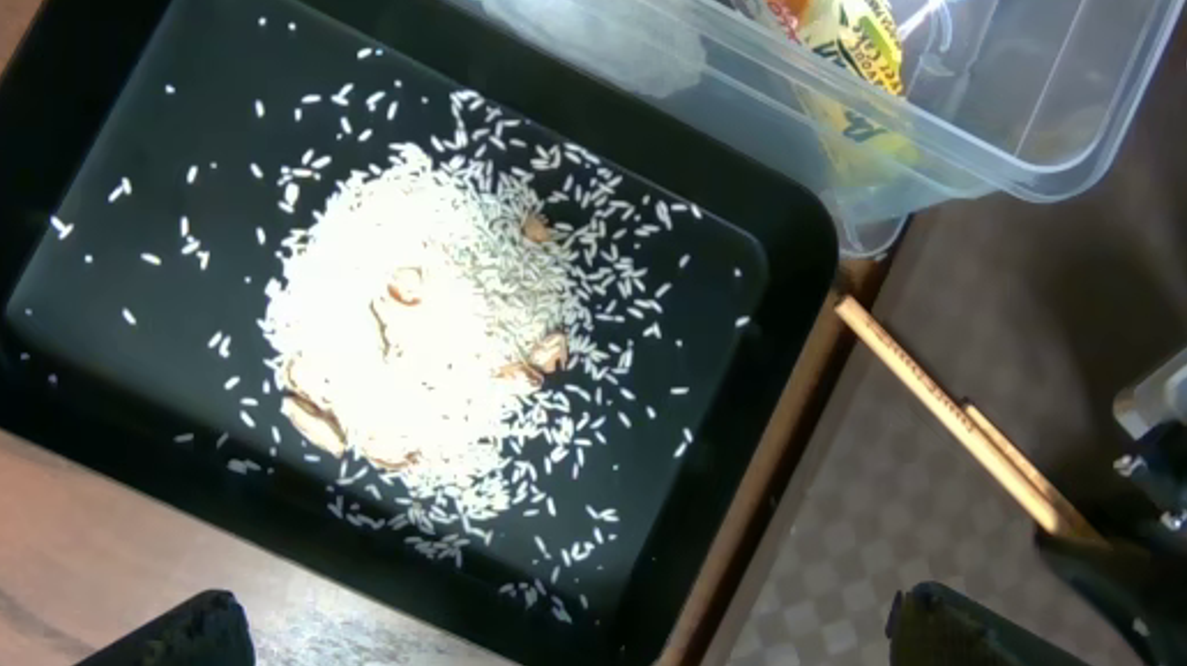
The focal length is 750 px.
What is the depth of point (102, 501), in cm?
27.0
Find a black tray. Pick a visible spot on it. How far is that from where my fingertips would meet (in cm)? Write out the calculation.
Where the fingertips would meet: pixel (557, 628), depth ≈ 9.5 cm
Black tray: pixel (102, 386), depth ≈ 26.8 cm
Ahead = object depth - fingertip depth = 26.8 - 9.5 = 17.3 cm
Right of the fingertips ≈ -16.6 cm
Down from the fingertips ≈ -2.6 cm
Total distance = sqrt(ahead^2 + right^2 + down^2) = sqrt(17.3^2 + (-16.6)^2 + (-2.6)^2) = 24.1 cm
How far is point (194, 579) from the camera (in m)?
0.27
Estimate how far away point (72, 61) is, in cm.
25.0
